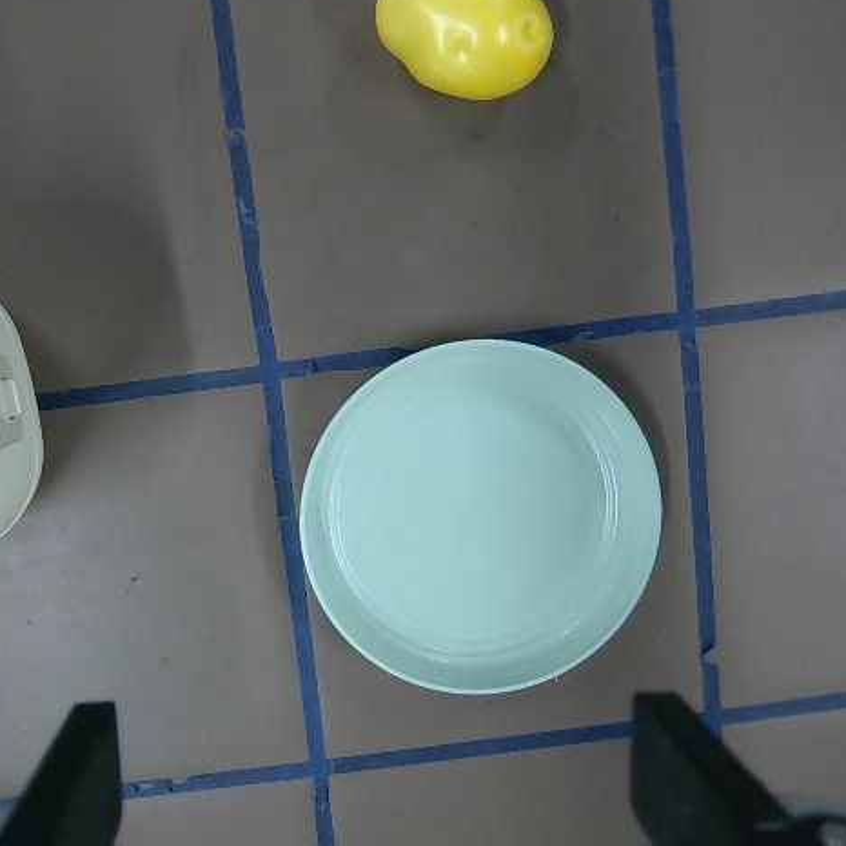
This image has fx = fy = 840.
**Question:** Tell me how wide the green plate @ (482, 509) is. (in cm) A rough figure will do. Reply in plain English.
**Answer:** The green plate @ (482, 509) is approximately 20 centimetres in width.

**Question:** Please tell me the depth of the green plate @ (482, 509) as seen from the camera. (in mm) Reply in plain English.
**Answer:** Along the camera's viewing axis, the green plate @ (482, 509) is 482 millimetres out.

